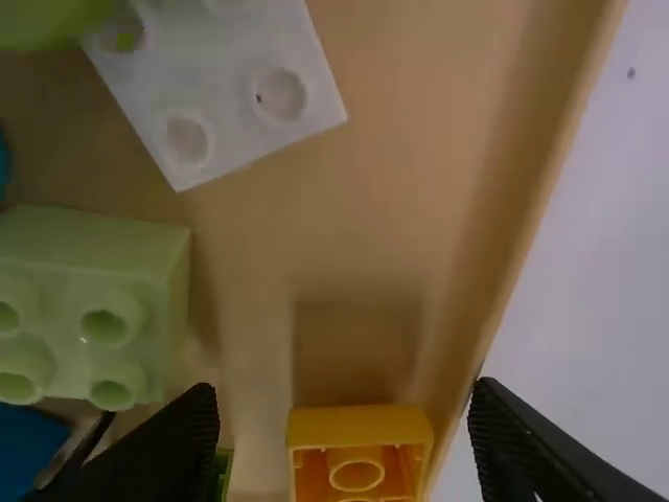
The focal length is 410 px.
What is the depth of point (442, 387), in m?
0.11
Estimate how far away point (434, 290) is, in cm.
9.2
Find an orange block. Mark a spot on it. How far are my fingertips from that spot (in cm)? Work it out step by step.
Where the fingertips would meet: at (345, 403), depth ≈ 9.5 cm
Orange block: at (358, 428), depth ≈ 8.8 cm
Ahead = object depth − fingertip depth = 8.8 − 9.5 = -0.7 cm
Right of the fingertips ≈ 0.3 cm
Down from the fingertips ≈ 0.3 cm
Total distance = √(ahead² + right² + down²) = √((-0.7)² + 0.3² + 0.3²) = 0.8 cm
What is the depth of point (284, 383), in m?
0.11
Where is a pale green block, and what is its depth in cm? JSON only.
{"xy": [88, 304], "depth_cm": 6.5}
